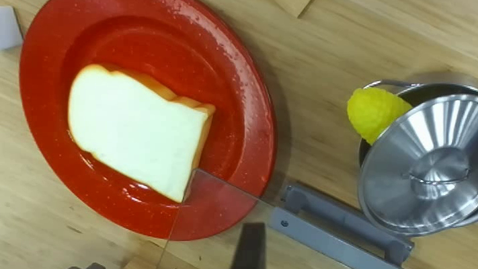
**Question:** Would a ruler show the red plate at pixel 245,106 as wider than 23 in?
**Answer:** Nope

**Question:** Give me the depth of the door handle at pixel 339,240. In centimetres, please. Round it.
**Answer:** It's 42 cm away.

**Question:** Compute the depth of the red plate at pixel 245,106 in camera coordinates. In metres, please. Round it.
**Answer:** 0.44 m from the camera.

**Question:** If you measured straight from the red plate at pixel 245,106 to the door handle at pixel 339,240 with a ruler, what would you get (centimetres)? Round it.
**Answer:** Close to 14 cm.

